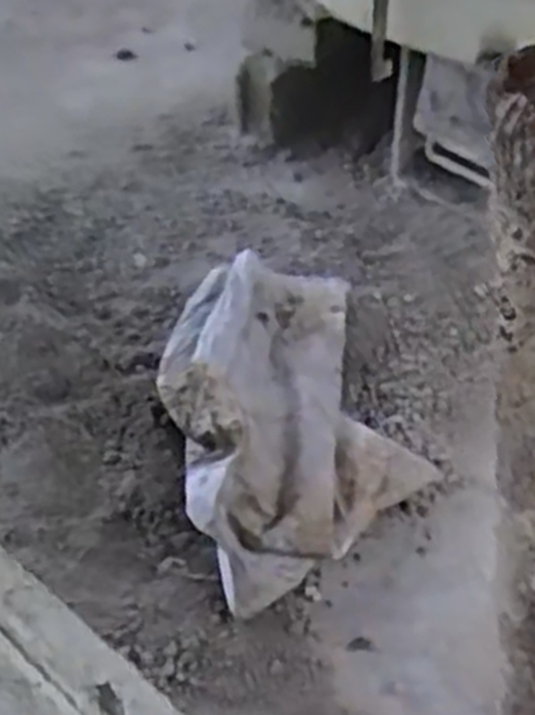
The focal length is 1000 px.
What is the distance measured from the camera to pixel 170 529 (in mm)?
1492

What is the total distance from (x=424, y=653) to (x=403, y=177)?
111.9cm

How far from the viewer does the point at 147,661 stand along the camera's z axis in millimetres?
1355

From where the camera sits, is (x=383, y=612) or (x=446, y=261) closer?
(x=383, y=612)

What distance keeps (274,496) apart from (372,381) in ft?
1.118

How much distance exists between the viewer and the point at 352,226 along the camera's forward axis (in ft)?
7.015

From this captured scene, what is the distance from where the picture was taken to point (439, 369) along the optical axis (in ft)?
5.861

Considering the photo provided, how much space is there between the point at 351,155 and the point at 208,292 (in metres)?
0.760

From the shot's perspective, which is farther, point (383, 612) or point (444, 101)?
point (444, 101)

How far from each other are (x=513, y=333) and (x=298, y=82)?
1.997 meters

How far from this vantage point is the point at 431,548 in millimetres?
1495

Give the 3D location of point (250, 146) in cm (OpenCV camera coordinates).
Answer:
(-3.9, -49.8, 240.9)

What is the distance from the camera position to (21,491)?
1.547 metres

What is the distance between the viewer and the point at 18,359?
1.755 meters

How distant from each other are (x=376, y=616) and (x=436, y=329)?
0.615 m

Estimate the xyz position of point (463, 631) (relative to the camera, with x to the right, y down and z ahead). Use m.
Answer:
(0.277, 0.386, 1.382)

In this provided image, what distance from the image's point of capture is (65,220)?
217.1 centimetres

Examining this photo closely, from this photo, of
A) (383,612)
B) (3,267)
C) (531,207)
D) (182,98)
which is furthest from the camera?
(182,98)

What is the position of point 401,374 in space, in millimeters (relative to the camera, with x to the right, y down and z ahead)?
(234, 30, 1742)

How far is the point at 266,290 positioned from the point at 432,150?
516 millimetres

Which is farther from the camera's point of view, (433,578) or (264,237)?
(264,237)

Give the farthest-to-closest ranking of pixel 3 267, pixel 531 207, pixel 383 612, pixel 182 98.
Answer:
pixel 182 98, pixel 3 267, pixel 383 612, pixel 531 207

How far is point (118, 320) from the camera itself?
1.868 metres
